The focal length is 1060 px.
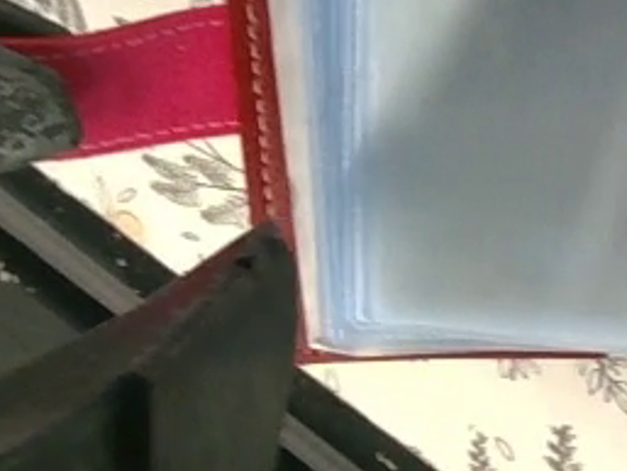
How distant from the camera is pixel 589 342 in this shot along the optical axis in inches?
6.34

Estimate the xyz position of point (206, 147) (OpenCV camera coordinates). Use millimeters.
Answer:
(-23, -20, 240)

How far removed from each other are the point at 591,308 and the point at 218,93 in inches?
2.58

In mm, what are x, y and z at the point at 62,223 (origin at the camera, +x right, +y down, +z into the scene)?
(-62, -4, 283)

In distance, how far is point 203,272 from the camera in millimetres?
125

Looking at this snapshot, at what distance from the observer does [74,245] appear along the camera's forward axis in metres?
0.283

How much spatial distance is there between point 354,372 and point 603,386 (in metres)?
0.059

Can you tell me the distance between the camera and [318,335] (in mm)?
172

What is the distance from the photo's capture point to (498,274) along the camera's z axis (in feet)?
0.521

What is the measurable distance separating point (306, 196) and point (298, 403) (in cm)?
9.6

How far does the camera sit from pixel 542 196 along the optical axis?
0.154 meters

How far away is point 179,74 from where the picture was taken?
0.163m

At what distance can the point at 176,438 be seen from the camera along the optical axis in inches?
3.87

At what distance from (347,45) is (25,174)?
15.7cm

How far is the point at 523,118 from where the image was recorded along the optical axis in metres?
0.151

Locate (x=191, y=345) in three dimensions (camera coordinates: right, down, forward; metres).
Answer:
(-0.011, 0.010, 0.103)

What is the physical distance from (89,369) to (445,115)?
0.073 m
